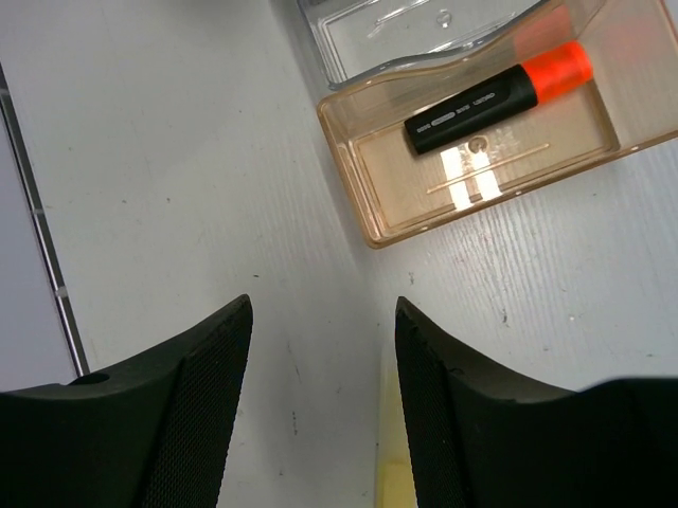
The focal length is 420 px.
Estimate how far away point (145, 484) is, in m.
0.071
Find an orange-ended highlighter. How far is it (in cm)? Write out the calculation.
Pixel: (554, 73)
Endpoints: (409, 137), (588, 59)
Size in the image = √((588 − 409)² + (137 − 59)²) = 195 px
Physical size ≈ 10.6 cm
Depth = focal length × physical size ÷ size in the image = 420 × 10.6 ÷ 195 = 22.8 cm
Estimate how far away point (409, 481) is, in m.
0.255
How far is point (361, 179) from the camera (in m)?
0.267
